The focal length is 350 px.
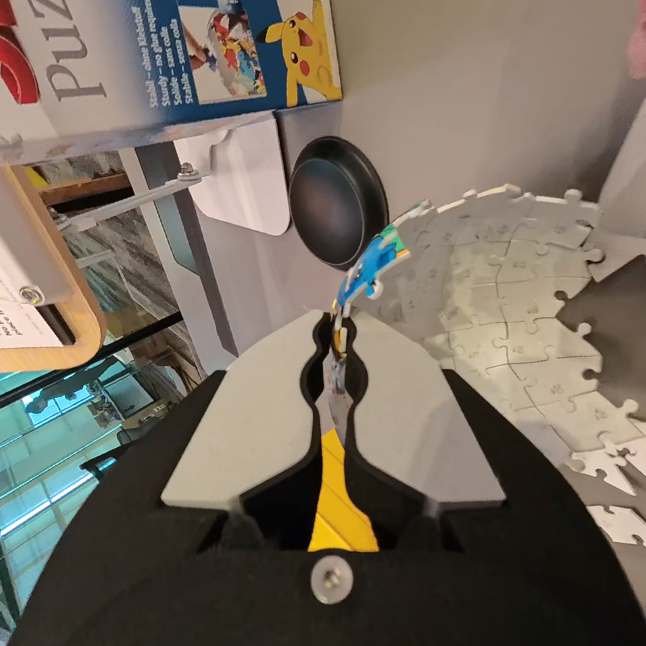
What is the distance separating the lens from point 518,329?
181 millimetres

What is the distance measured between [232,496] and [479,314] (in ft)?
0.544

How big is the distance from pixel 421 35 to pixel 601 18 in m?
0.071

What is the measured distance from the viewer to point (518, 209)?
143mm

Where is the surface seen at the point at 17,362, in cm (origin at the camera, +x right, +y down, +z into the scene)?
(-23.3, 3.2, 27.4)

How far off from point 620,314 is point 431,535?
0.158 meters

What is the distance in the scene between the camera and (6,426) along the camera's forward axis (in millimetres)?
4967

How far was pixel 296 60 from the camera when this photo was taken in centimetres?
18.0

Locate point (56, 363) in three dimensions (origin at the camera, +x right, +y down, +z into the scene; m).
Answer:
(-0.206, 0.033, 0.276)

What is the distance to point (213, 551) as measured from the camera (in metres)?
0.056

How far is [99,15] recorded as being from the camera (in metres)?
0.127

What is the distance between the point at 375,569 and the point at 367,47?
0.223 metres

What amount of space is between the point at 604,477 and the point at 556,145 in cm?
18.3

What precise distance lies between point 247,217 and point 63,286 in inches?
6.27

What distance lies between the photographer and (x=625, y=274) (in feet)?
0.475

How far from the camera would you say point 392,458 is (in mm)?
69

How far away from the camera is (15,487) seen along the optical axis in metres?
4.834

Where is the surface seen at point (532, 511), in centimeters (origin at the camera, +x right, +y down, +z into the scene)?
(3.7, 3.4, 5.8)
